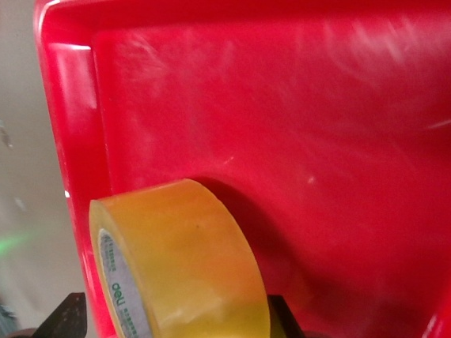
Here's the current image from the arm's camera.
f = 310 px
[request] How far are the gripper fingertips from the tape at (179, 272)? (in mm)
[reply] 53
